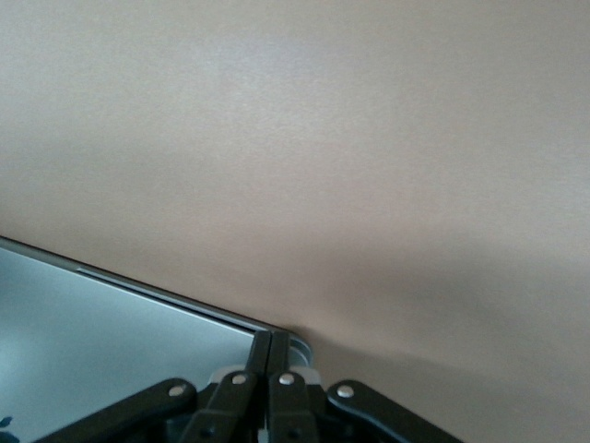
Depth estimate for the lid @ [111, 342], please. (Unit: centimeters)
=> 18.2 centimeters
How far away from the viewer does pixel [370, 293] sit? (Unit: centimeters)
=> 17.0 centimeters
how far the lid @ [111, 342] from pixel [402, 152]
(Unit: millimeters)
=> 172 millimeters
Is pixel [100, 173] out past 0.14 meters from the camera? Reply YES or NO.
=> YES
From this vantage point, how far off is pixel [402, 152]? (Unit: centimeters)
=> 16.1 centimeters
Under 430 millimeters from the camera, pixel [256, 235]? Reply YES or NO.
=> YES
